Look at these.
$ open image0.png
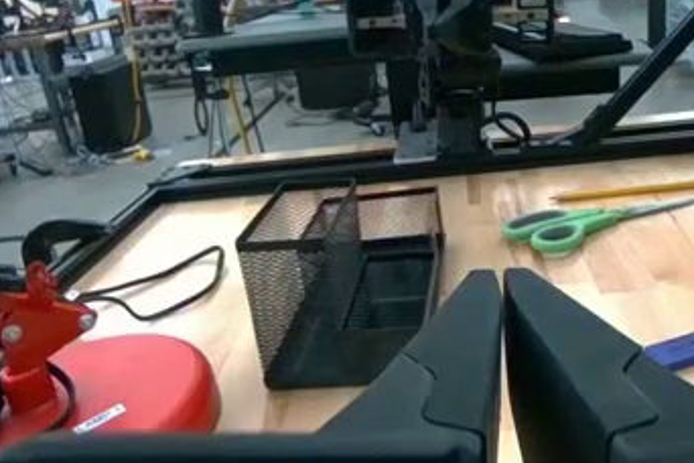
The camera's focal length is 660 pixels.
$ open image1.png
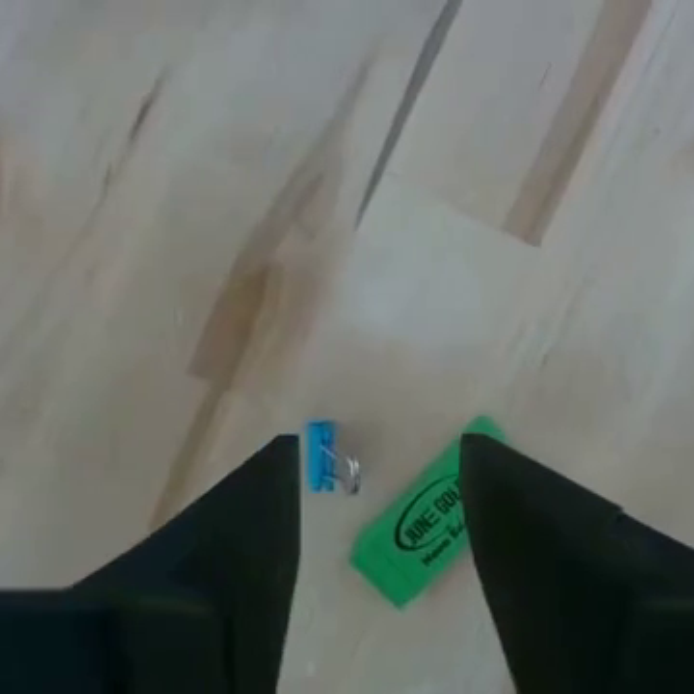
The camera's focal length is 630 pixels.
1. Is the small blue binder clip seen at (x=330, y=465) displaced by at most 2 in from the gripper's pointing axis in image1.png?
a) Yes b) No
a
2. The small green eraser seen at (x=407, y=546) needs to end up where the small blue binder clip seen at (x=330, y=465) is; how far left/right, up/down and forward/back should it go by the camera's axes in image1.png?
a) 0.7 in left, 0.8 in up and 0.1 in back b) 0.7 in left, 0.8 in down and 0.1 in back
a
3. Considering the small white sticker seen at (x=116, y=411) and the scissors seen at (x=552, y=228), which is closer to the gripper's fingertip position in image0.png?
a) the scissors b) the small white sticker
b
